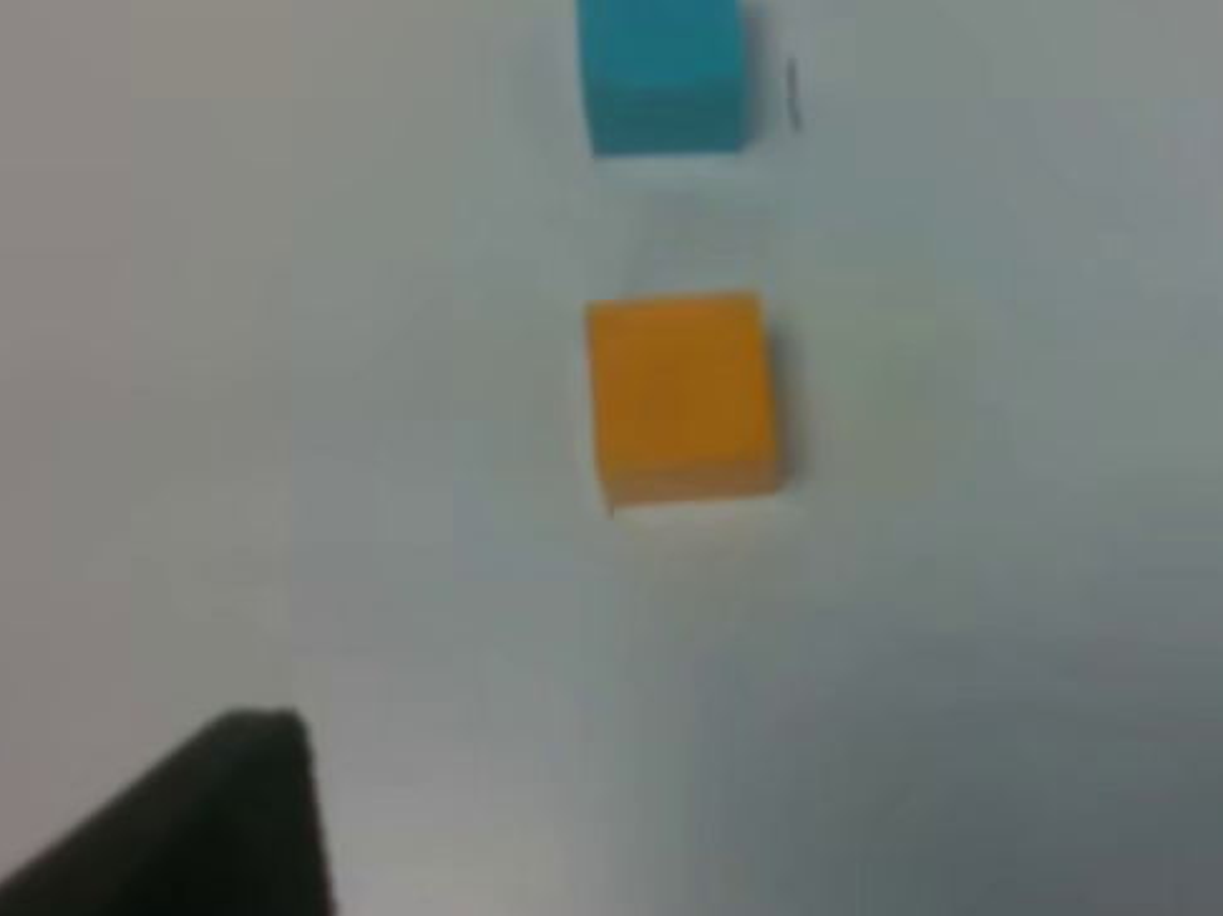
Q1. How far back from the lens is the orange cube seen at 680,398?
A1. I'd say 34.0 centimeters.

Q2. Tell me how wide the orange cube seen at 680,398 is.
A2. 4.1 centimeters, roughly.

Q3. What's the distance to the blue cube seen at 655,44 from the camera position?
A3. Its depth is about 37.1 centimeters.

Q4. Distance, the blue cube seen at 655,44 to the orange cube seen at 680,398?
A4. My estimate is 9.2 centimeters.

